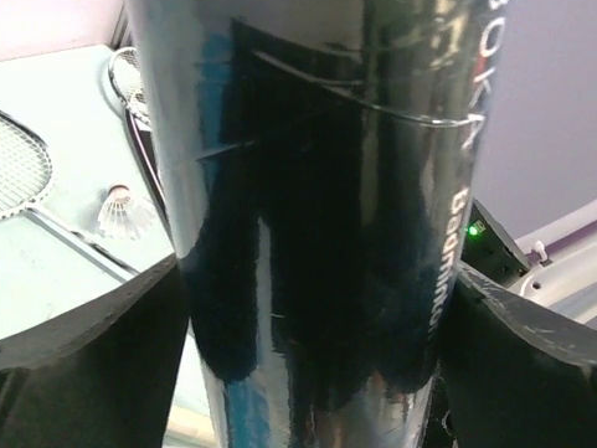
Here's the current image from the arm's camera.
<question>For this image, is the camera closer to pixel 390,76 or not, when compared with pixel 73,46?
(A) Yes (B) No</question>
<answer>(A) Yes</answer>
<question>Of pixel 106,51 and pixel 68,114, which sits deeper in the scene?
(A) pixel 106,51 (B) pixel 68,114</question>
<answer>(A) pixel 106,51</answer>
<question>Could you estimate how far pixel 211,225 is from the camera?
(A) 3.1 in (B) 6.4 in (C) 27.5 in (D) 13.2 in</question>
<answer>(A) 3.1 in</answer>
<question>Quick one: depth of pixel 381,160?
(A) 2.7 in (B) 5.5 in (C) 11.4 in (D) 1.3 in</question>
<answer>(A) 2.7 in</answer>
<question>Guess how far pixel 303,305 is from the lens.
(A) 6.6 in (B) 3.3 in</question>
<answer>(B) 3.3 in</answer>
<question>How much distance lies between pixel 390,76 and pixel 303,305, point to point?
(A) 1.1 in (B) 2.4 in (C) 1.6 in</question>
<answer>(C) 1.6 in</answer>
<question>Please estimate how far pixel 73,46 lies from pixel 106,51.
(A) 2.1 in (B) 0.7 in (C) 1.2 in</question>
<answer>(A) 2.1 in</answer>
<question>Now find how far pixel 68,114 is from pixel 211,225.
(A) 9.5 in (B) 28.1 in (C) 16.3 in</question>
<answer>(B) 28.1 in</answer>
